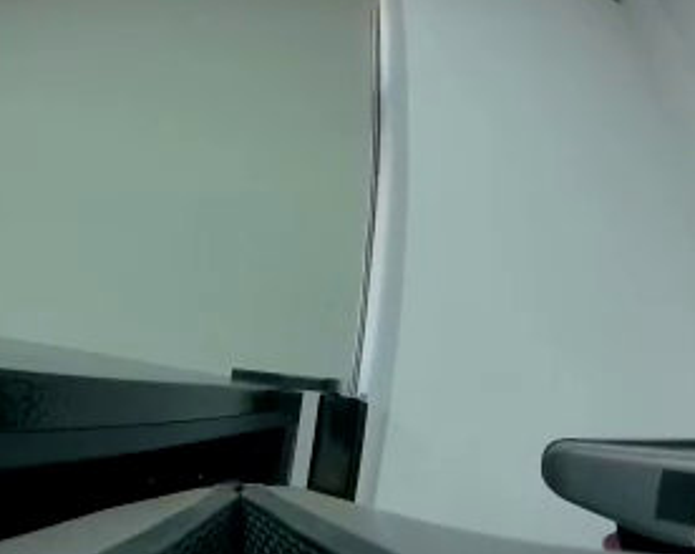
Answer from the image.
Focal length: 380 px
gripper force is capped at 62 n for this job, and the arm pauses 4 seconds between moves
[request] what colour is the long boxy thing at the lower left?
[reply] black, or very dark
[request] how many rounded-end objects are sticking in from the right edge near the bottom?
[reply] there's just one.
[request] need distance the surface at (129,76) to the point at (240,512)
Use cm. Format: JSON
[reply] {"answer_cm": 130.0}
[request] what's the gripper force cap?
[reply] 62 n
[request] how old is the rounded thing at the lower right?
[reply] can't tell its age from a photo
